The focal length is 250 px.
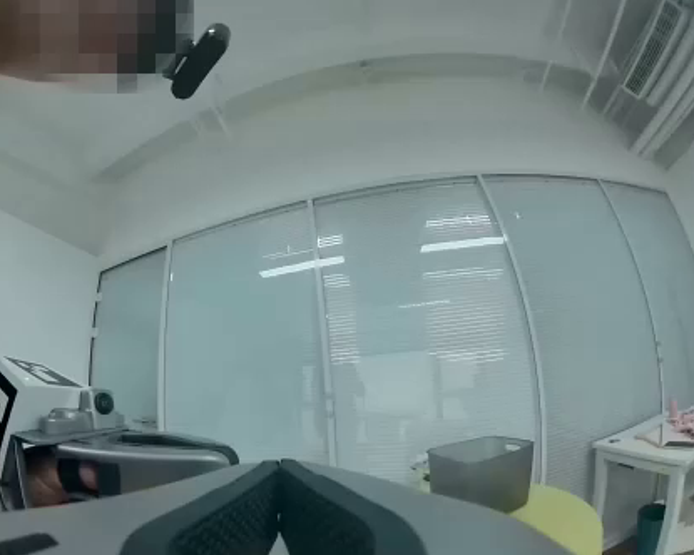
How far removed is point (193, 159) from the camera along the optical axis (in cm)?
194.6

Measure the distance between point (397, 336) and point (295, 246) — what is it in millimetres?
772

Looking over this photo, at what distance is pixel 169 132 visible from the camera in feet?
6.293

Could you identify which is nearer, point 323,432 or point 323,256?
point 323,432

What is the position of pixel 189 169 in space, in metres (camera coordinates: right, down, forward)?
(-1.292, -1.008, 1.901)

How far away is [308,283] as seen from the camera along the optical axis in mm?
1404

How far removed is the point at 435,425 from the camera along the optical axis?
110.2cm

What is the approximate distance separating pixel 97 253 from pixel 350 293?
2356mm

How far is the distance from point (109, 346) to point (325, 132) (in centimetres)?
235.7

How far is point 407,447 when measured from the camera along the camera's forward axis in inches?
41.88

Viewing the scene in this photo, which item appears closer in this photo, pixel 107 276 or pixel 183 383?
pixel 183 383

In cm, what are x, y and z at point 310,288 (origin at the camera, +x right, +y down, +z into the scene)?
(-19.9, 5.7, 139.1)

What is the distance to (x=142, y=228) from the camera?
171.4 centimetres

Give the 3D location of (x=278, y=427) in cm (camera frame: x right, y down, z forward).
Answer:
(-32.2, 75.8, 110.0)

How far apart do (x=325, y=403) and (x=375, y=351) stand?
1.185ft

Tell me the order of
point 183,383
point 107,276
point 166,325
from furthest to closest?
point 107,276 → point 166,325 → point 183,383

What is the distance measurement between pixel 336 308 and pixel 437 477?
0.901 metres

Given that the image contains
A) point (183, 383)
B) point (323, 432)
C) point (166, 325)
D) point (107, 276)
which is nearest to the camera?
point (323, 432)

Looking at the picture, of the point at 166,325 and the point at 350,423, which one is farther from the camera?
the point at 166,325

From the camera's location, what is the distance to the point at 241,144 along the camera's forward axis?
6.308ft

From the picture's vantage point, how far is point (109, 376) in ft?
4.091

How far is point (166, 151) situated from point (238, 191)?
48.34 inches

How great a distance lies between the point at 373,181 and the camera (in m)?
1.613
